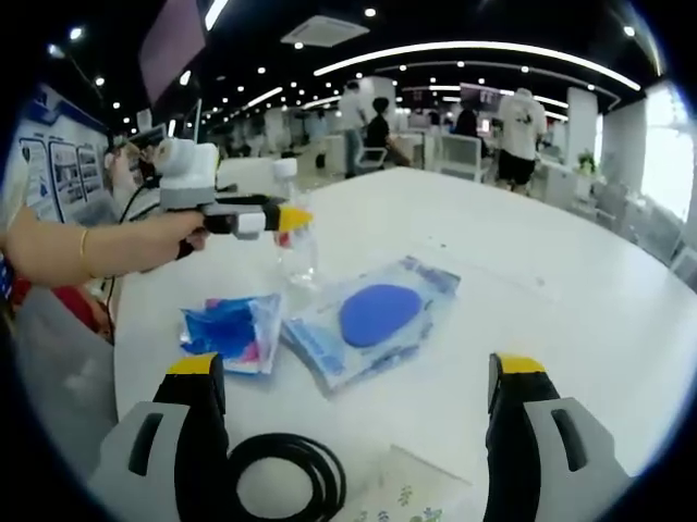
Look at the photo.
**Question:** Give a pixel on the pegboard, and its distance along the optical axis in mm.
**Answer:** Pegboard not found

**Question:** Point to a bottle.
**Answer:** [295, 241]

**Question:** how far away is the point at [263, 336] from the camera in this shot
(in mm) Leave out the unit.
**Answer:** 199

